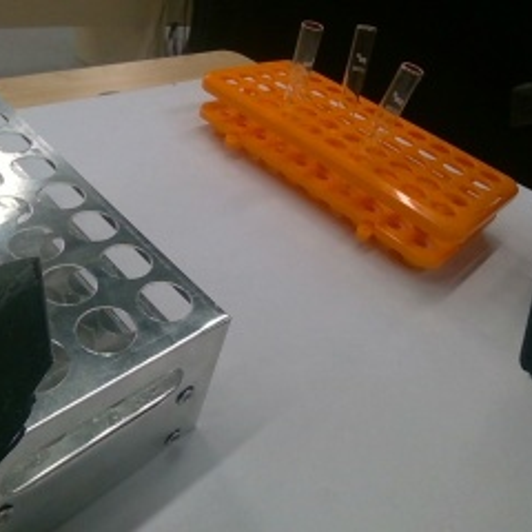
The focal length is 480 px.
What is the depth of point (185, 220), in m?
0.32
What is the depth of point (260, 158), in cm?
39.7
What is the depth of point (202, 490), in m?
0.19
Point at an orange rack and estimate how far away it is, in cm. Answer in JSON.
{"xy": [415, 193], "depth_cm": 32.2}
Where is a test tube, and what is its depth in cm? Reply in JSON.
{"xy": [311, 27], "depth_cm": 32.2}
